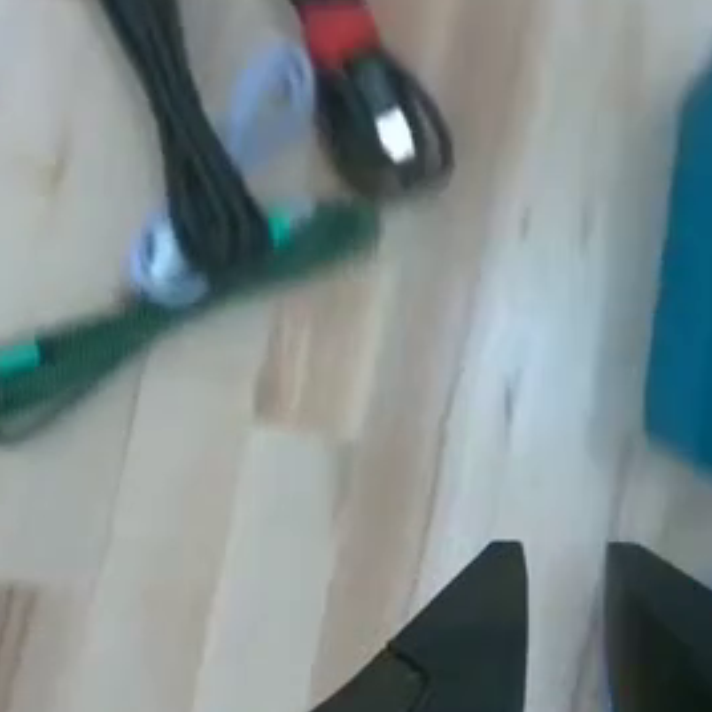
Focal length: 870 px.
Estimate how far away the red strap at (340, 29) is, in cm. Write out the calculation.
Actual size ~ 2.7 cm
Edges: (307, 40), (373, 19)
Apparent size = sqrt((373 - 307)**2 + (40 - 19)**2) = 69 px
Depth = focal length * actual size / apparent size = 870 * 2.7 / 69 = 34.0 cm
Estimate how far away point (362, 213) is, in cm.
34.4
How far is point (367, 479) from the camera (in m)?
0.356
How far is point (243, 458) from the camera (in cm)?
34.7
